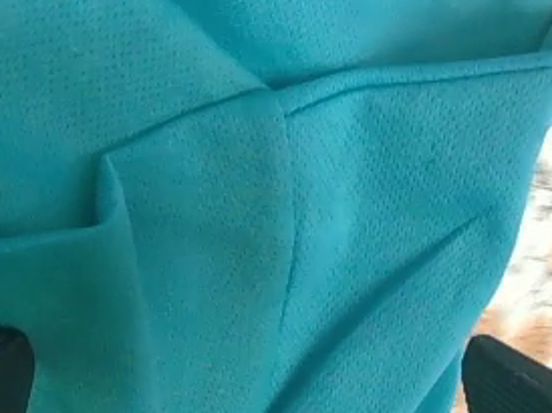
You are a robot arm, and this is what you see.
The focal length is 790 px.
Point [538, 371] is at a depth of 119 mm.
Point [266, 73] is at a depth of 162 mm.
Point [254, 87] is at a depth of 156 mm.
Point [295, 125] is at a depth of 162 mm.
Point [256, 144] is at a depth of 156 mm.
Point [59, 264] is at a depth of 137 mm.
